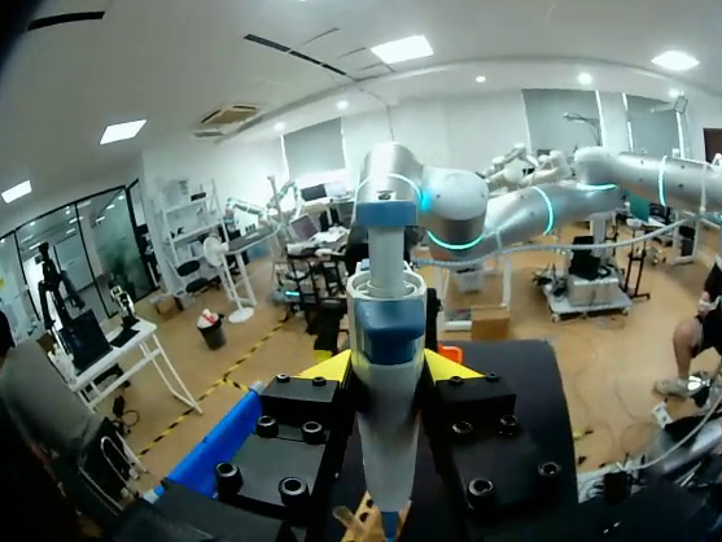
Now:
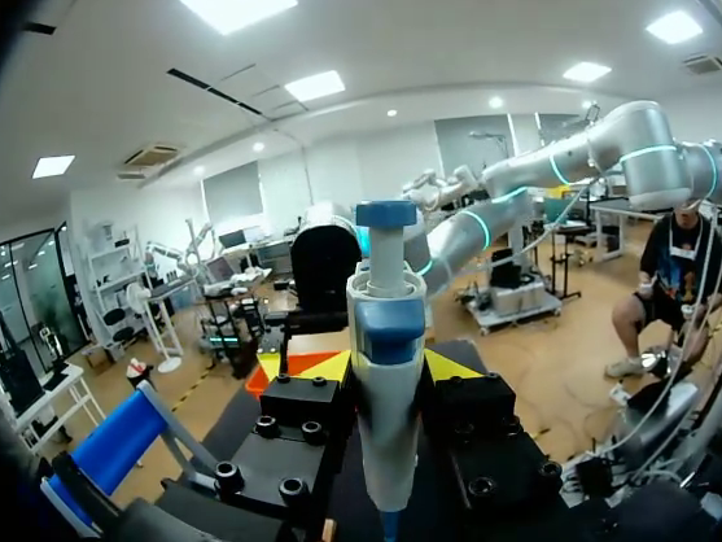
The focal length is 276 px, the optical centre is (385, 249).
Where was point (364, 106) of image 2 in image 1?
[453, 71]
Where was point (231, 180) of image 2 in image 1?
[313, 136]
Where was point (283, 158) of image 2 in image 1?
[367, 116]
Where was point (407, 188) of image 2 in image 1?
[498, 162]
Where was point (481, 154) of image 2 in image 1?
[572, 134]
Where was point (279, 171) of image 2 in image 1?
[363, 129]
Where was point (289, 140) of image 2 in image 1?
[375, 99]
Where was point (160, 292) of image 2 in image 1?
[237, 245]
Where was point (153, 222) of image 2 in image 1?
[231, 175]
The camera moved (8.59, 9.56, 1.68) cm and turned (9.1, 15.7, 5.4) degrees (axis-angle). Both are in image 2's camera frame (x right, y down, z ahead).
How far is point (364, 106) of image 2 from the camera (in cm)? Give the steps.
Same point in image 1: (453, 71)
Lens distortion: too large to triangulate
Estimated depth ≈ 360.8 cm
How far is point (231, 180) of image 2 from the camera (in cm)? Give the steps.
Same point in image 1: (313, 136)
Lens distortion: too large to triangulate
Estimated depth ≈ 526.1 cm
